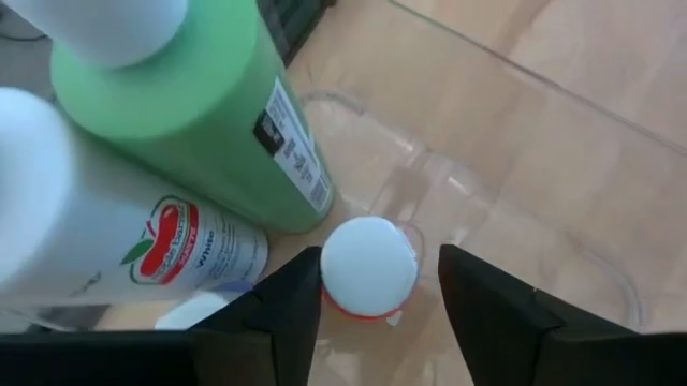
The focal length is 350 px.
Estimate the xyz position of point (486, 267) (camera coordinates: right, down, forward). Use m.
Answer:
(0.035, 0.018, 0.087)

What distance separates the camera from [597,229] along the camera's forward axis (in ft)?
0.57

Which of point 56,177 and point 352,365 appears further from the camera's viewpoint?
point 352,365

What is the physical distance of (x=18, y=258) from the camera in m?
0.06

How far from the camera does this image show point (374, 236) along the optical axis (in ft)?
0.32

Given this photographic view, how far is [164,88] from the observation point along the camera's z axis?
6.7 centimetres

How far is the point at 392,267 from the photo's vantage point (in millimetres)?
95

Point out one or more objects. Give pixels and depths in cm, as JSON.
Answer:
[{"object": "tall green bottle", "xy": [204, 118], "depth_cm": 7.1}, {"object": "tall white bottle", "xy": [87, 219], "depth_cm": 7.4}]

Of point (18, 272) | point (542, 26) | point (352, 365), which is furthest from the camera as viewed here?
point (542, 26)

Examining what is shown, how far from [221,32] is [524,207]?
169 mm

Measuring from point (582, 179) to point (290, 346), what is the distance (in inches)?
7.09

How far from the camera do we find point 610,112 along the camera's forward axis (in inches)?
7.39

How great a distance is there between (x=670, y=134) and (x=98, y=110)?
247 millimetres

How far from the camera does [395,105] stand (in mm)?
205

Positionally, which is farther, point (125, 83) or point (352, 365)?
point (352, 365)

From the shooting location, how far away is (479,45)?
0.21 m

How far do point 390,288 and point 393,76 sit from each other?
0.15 meters

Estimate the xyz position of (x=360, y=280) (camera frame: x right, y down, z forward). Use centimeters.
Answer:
(0.4, 2.3, 9.5)
